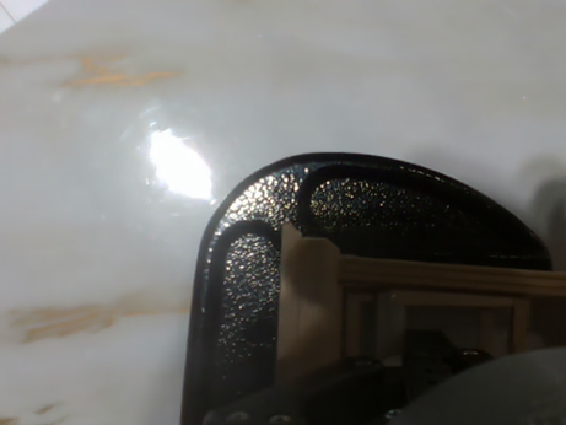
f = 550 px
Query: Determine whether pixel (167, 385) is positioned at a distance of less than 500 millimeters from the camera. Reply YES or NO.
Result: YES
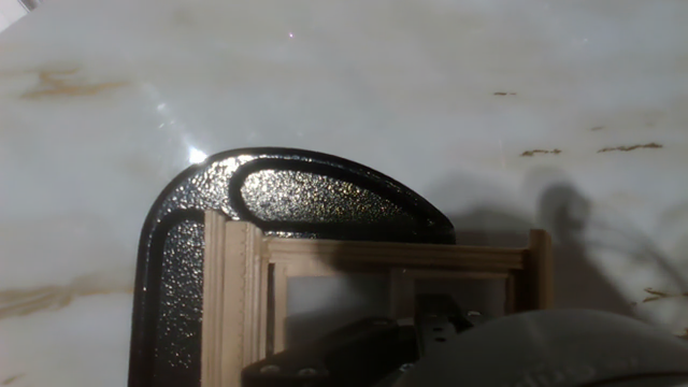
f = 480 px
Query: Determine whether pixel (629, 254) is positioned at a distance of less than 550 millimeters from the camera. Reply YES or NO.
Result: YES
